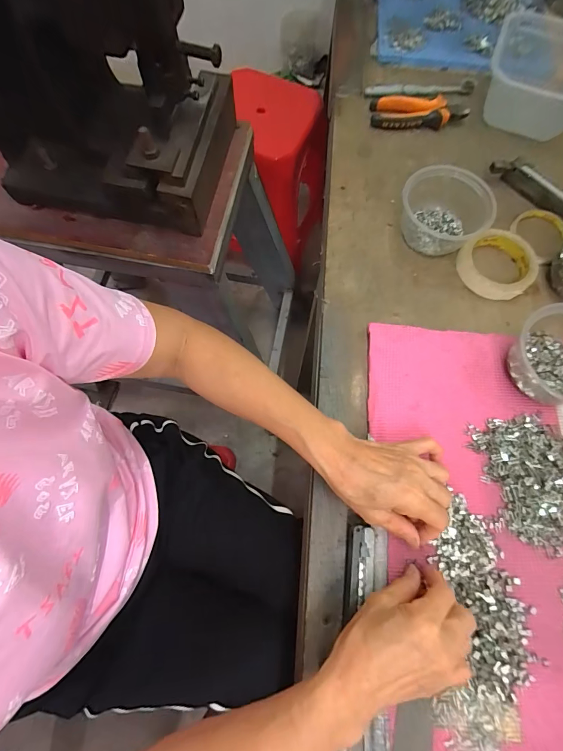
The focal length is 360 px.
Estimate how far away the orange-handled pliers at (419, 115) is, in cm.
56.1
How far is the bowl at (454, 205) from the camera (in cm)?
47.7
